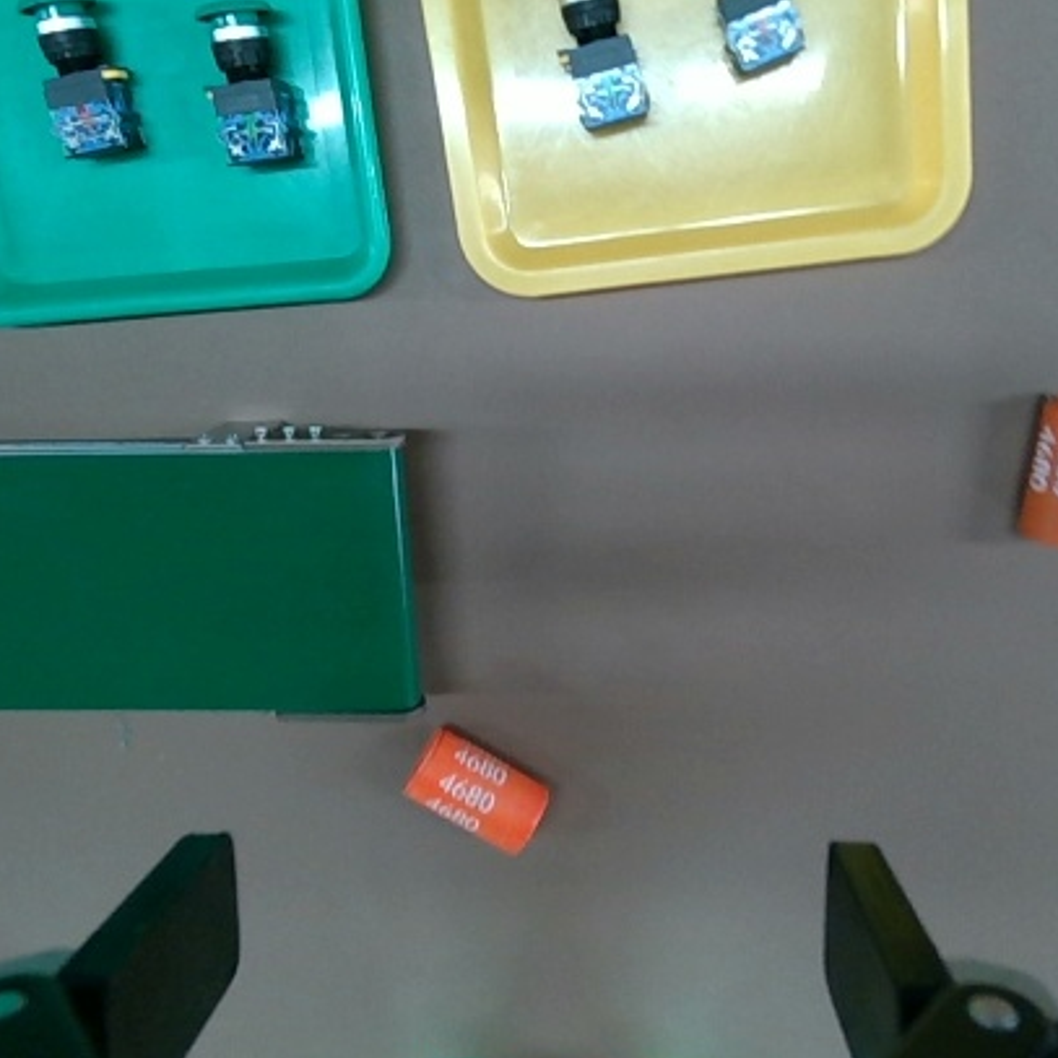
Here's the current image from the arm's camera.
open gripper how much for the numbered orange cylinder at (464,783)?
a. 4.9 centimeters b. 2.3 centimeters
a

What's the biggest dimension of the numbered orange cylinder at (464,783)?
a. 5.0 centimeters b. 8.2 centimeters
b

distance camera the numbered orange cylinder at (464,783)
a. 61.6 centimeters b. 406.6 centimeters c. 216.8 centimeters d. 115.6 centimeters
a

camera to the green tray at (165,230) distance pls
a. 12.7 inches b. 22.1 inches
b

